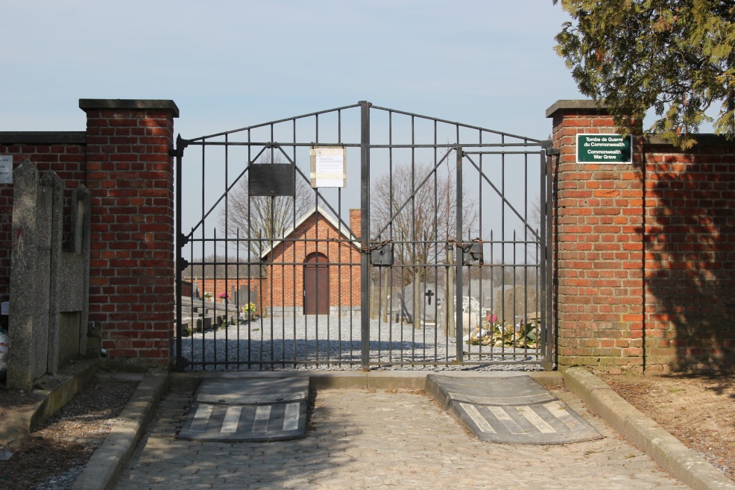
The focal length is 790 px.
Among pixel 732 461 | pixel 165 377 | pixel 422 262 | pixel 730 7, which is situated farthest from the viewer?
pixel 422 262

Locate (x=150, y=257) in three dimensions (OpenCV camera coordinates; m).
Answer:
(-2.25, 0.13, 8.20)

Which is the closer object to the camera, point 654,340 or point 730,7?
point 730,7

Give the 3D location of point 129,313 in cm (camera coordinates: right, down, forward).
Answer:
(-247, 71, 819)

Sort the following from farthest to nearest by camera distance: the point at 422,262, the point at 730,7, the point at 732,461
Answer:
the point at 422,262
the point at 730,7
the point at 732,461

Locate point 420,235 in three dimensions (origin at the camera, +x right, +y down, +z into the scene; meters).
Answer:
(1.51, -0.28, 22.59)

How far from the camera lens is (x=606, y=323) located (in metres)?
8.37

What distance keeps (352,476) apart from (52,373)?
9.85ft

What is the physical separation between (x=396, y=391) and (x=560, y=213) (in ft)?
8.49

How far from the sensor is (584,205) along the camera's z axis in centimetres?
837

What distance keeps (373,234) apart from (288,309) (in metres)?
3.85

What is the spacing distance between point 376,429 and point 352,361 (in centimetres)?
200

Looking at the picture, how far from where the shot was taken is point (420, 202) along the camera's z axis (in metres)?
20.8

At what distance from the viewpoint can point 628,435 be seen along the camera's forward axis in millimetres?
6585

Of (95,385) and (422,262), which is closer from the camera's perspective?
(95,385)

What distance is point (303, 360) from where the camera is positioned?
28.8 ft

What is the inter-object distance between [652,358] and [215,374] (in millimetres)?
4667

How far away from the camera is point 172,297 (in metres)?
8.17

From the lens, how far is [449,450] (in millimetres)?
6280

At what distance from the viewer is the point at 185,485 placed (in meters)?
5.40

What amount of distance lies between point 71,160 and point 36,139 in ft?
1.32

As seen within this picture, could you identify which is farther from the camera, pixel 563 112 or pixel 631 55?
pixel 563 112

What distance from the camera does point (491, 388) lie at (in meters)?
8.14
